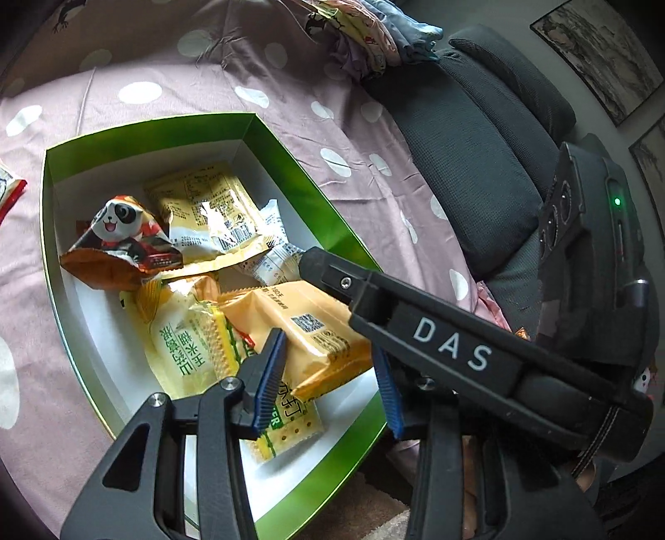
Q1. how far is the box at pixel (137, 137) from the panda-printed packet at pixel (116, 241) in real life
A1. 9.5 cm

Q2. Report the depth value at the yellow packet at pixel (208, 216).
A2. 18.4 cm

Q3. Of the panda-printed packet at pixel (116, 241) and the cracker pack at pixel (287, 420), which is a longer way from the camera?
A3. The cracker pack

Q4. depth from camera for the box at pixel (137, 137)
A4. 13.2 cm

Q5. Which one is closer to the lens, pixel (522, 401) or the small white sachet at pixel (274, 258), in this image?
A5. Pixel (522, 401)

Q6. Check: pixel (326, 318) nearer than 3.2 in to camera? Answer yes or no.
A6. No

